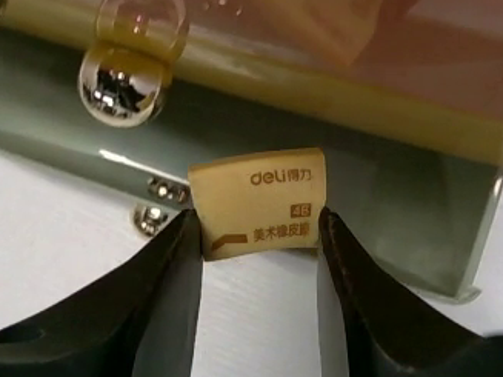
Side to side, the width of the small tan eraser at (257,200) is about 3.0 centimeters.
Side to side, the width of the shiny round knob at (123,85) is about 2.1 centimeters.
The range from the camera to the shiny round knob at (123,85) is 14.5 centimeters.
